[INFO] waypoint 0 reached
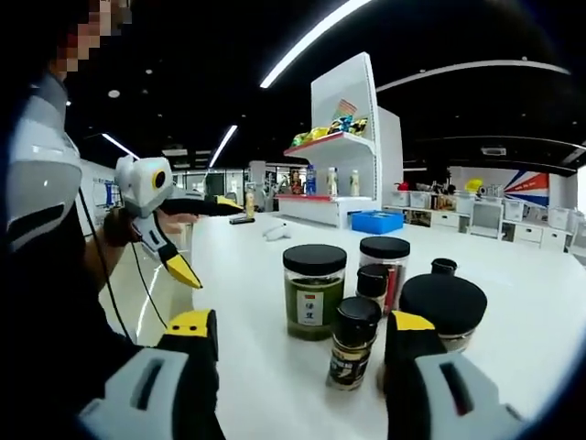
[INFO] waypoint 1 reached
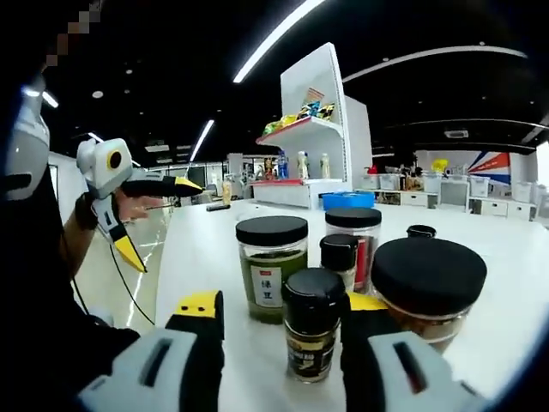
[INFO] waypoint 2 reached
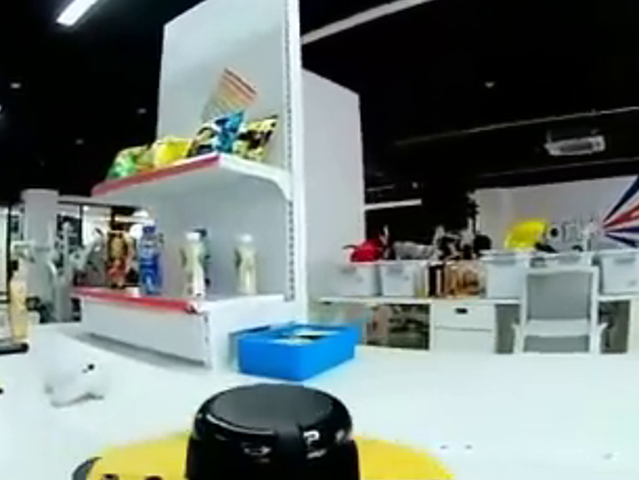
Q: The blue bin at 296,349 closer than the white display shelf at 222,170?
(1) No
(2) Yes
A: (2)
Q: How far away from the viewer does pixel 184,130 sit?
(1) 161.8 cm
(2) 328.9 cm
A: (1)
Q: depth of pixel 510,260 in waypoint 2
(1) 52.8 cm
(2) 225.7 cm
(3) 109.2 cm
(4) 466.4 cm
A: (2)
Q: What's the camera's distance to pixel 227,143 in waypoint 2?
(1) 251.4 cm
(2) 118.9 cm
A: (2)
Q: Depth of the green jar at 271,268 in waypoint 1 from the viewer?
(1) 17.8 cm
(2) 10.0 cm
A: (1)
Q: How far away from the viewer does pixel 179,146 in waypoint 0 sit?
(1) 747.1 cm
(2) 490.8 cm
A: (2)
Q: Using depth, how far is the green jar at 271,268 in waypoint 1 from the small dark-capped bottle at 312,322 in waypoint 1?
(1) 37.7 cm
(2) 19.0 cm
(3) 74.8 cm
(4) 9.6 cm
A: (4)
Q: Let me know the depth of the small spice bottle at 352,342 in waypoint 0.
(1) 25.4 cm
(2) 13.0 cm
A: (2)
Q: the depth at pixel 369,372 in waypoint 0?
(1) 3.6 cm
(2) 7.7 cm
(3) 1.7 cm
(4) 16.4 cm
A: (4)
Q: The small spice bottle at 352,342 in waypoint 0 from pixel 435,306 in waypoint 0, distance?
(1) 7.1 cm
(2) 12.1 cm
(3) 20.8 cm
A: (1)
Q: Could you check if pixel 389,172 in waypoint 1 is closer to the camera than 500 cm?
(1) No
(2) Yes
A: (2)
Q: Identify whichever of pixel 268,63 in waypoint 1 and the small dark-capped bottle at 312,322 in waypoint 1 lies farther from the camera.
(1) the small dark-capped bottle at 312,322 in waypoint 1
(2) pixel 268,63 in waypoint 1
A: (2)
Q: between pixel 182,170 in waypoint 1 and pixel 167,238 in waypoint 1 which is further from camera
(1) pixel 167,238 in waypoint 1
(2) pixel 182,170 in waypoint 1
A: (2)
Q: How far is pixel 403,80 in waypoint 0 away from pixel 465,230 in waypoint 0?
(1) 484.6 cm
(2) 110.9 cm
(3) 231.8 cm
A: (3)
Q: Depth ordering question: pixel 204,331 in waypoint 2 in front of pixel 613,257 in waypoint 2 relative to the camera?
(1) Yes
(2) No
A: (1)
